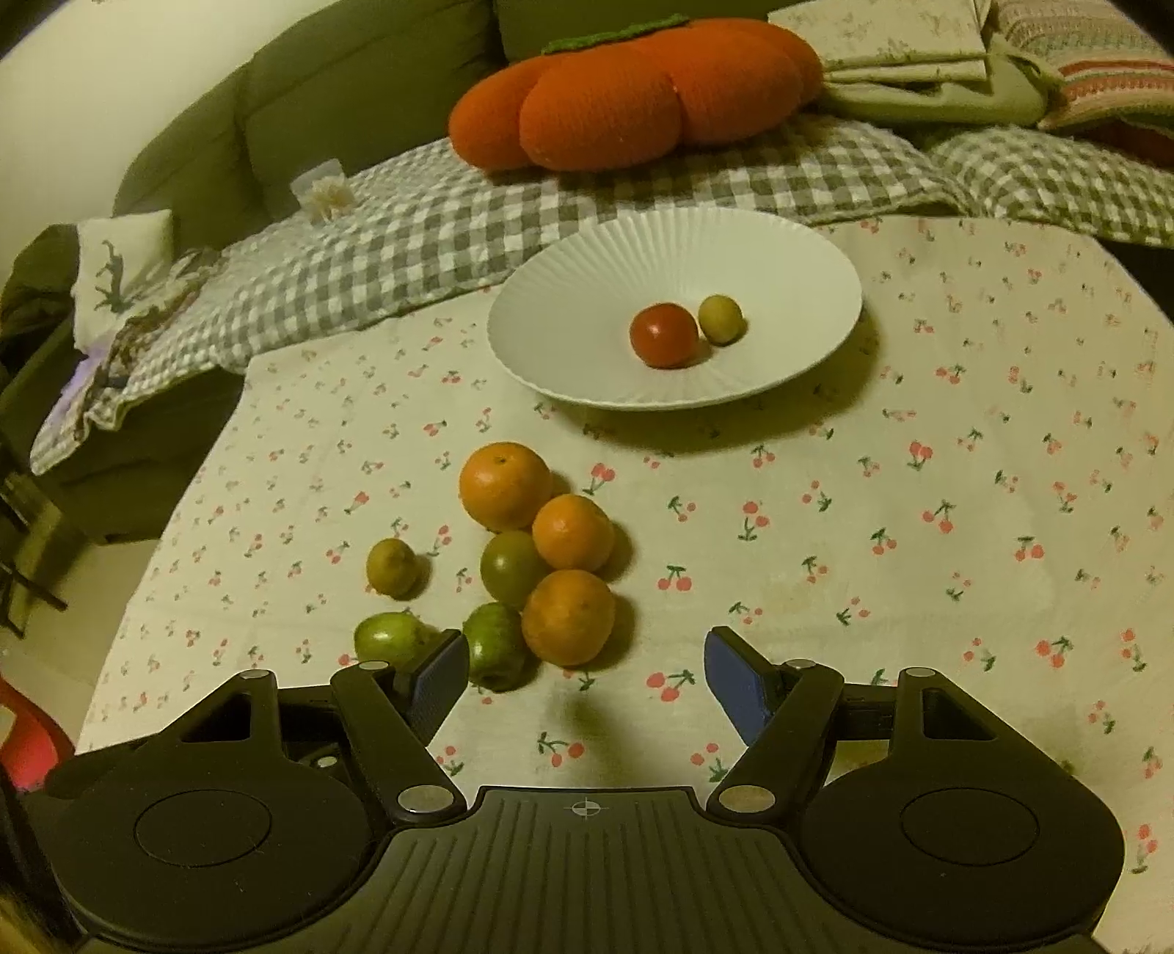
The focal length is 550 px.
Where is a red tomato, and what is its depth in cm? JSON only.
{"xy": [662, 336], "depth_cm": 26.7}
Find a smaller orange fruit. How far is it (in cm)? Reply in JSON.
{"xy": [572, 534], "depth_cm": 20.8}
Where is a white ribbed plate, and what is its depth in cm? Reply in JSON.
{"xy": [560, 316], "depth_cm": 31.4}
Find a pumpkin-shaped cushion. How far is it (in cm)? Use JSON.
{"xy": [601, 107], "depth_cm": 31.7}
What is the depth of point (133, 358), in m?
0.622
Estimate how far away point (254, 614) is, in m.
0.270
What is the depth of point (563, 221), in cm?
38.1
